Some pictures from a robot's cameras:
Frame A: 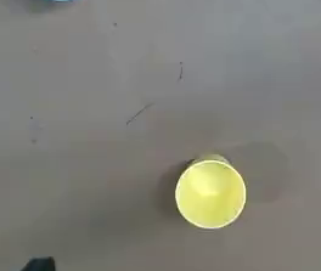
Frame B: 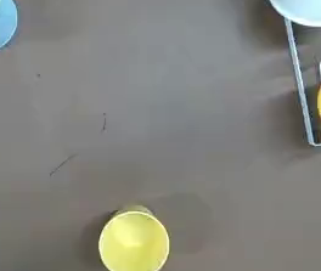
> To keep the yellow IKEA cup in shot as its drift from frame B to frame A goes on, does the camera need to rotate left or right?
Right
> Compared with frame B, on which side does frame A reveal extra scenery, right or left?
Left
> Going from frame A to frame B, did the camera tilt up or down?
Up
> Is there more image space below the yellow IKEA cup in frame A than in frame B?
Yes
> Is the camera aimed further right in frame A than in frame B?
No
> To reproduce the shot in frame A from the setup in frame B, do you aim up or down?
Down
